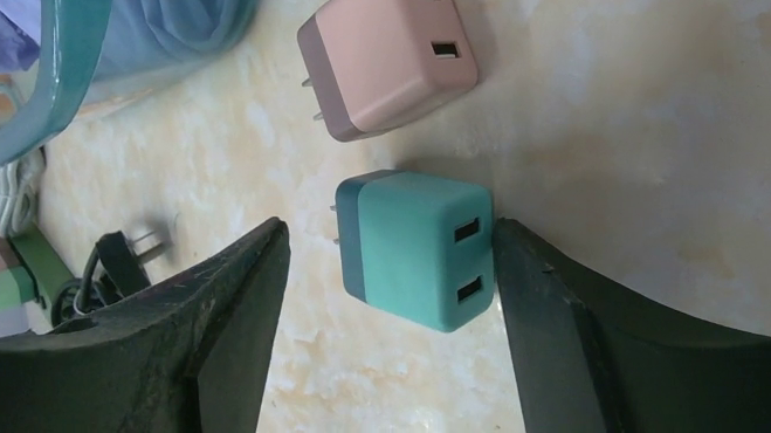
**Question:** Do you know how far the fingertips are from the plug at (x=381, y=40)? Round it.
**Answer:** 0.05 m

